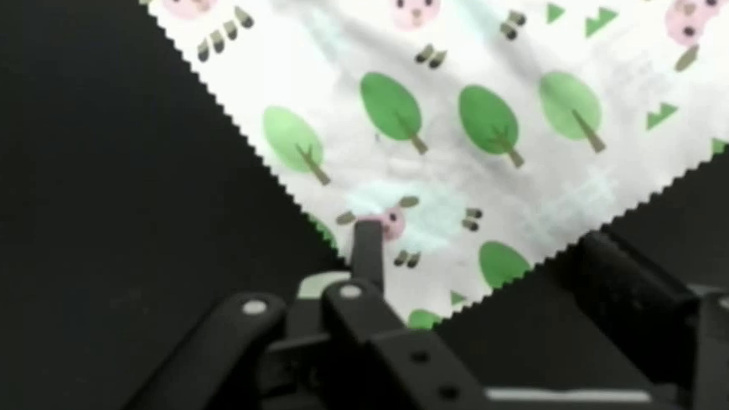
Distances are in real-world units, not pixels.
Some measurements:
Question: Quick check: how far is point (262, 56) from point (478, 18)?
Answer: Roughly 0.054 m in a straight line.

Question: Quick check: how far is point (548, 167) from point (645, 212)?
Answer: Roughly 0.029 m in a straight line.

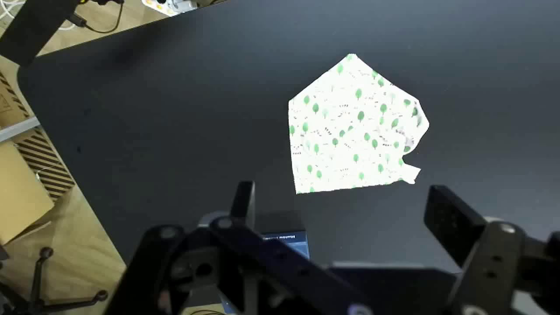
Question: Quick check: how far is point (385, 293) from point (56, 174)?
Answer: Roughly 1.861 m in a straight line.

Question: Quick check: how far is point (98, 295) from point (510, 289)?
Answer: Roughly 2.354 m in a straight line.

